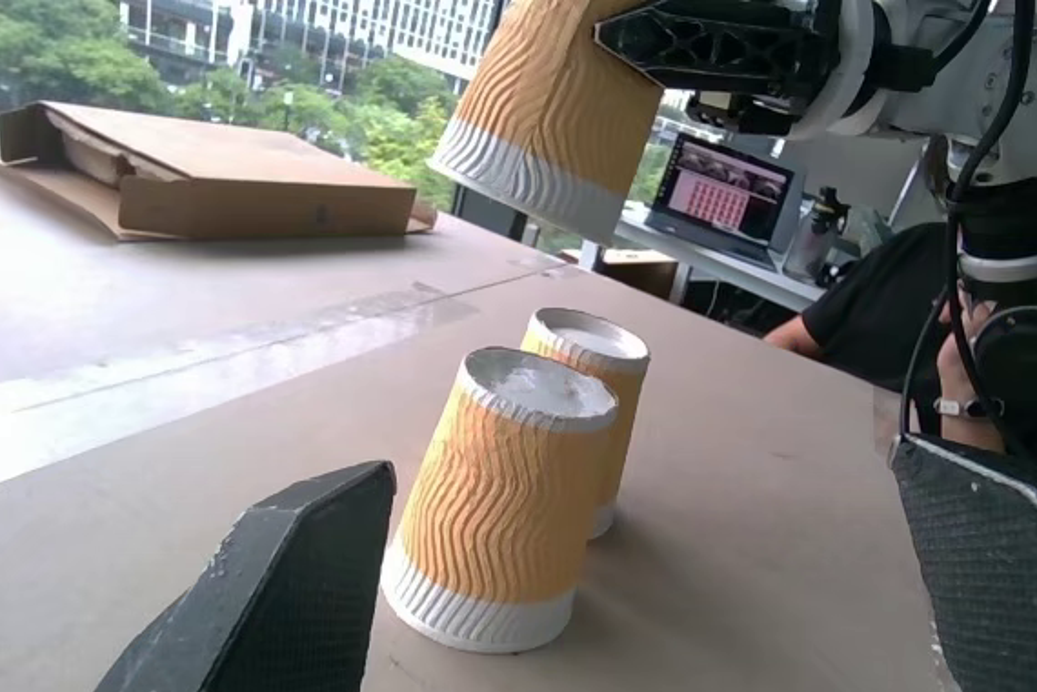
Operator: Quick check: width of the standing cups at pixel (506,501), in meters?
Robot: 0.059 m.
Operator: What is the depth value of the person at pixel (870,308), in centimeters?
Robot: 102.1 cm.
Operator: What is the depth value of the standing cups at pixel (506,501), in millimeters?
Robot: 223 mm.
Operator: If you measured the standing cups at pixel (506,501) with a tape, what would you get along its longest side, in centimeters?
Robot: 10.1 cm.
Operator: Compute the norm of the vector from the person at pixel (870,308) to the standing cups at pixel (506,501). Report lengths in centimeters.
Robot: 93.2 cm.
